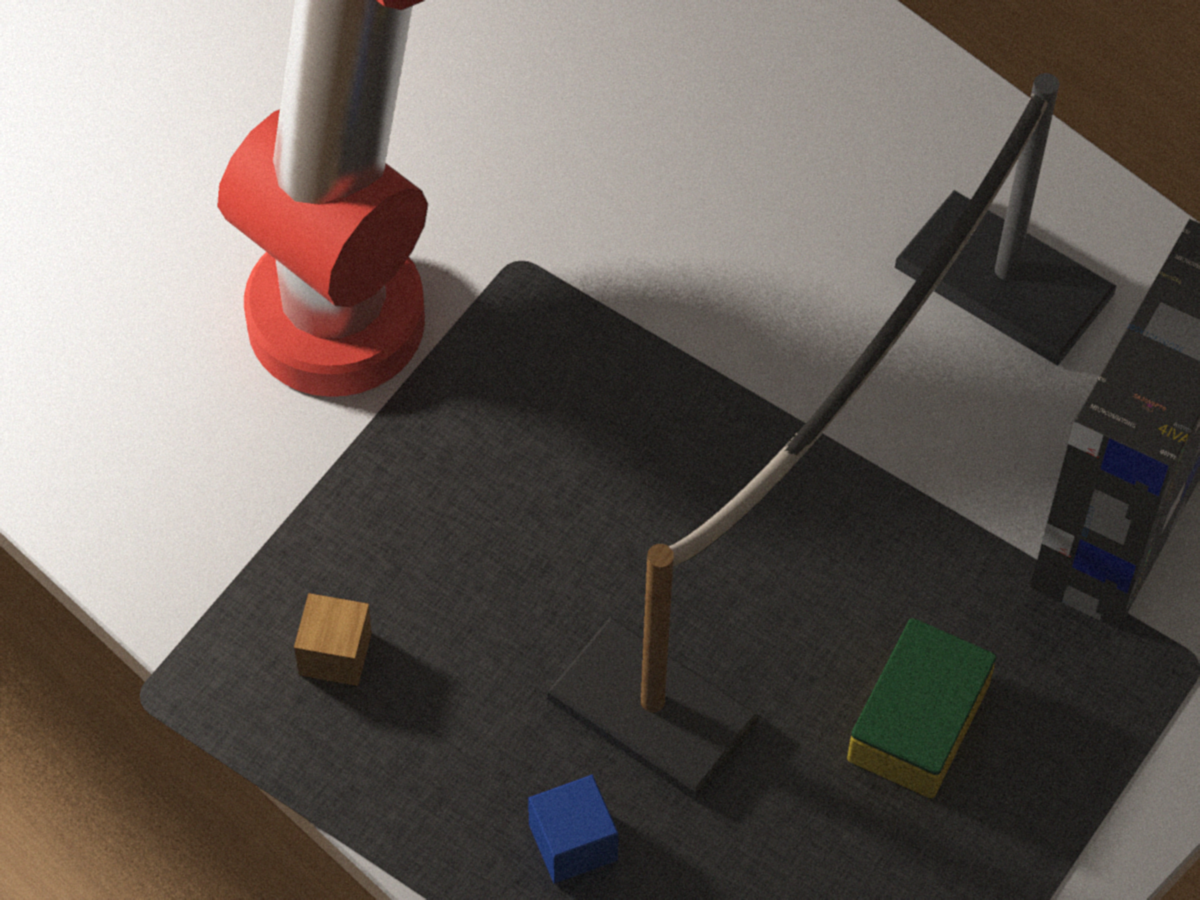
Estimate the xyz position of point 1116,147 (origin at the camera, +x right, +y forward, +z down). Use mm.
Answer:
(478, 2920, -280)

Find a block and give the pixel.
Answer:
[333,639]

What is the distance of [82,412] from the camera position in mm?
2013

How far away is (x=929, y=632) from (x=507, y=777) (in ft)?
0.877

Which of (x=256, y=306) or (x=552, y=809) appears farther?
(x=256, y=306)

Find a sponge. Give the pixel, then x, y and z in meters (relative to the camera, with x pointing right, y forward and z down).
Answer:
(921, 707), at (0.190, 1.868, 0.152)

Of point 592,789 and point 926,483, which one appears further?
point 926,483

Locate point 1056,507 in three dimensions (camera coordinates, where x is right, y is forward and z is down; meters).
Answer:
(0.270, 1.864, 0.034)

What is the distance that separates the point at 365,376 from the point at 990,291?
1.341ft

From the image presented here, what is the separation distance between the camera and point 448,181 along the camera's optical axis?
2.108 m

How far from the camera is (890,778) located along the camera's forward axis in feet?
6.173

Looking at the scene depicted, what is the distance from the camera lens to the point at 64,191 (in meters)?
2.101

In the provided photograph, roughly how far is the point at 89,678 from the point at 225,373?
26.54 inches

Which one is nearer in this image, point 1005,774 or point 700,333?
point 1005,774

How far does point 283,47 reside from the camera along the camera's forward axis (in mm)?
2164

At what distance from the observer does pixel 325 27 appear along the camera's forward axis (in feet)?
5.867

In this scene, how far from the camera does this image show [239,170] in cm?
190.8

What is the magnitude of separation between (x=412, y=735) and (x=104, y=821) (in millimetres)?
739

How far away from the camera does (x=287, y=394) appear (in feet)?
6.632
